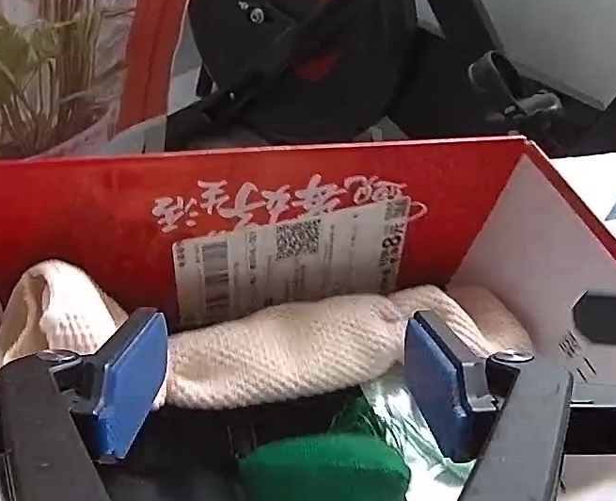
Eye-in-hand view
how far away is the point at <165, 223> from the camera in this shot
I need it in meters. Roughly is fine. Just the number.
0.34
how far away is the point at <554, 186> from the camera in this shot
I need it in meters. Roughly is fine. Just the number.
0.37
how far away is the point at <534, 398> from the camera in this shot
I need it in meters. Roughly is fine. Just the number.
0.09
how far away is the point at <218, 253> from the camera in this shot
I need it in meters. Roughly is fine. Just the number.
0.36
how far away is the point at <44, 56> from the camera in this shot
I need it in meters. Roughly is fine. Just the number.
0.79
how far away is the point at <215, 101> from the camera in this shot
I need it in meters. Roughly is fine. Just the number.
1.33
